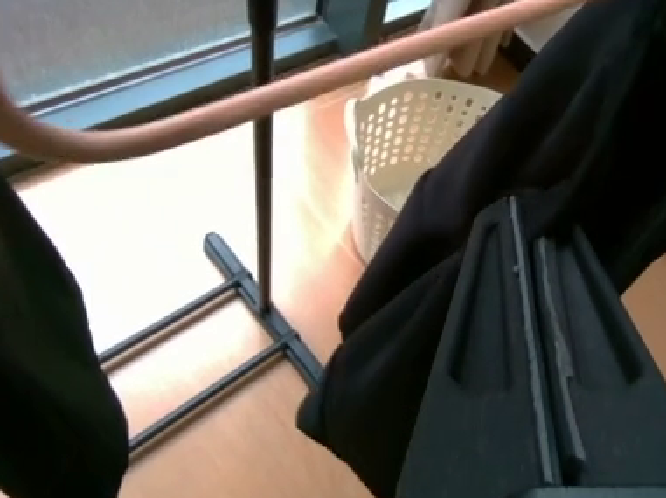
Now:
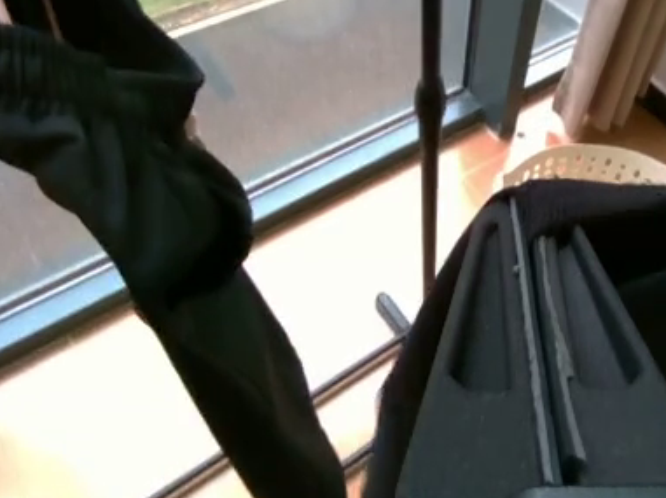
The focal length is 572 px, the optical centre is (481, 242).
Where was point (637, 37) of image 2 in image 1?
out of view
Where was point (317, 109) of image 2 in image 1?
[133, 13]
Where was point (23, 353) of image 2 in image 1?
out of view
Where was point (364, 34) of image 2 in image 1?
out of view
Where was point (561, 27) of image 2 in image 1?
out of view
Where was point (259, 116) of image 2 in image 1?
[52, 10]
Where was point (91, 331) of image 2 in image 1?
out of view
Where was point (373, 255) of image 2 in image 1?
[203, 192]
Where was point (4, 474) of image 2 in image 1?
out of view
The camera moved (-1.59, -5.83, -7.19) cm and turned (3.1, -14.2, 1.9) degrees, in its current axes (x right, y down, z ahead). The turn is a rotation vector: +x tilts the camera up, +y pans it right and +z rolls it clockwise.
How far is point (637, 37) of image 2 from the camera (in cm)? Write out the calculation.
Match in image 1: out of view, so can't triangulate
Depth: about 141.4 cm
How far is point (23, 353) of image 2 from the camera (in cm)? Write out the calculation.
Match in image 1: out of view, so can't triangulate
Depth: about 120.8 cm
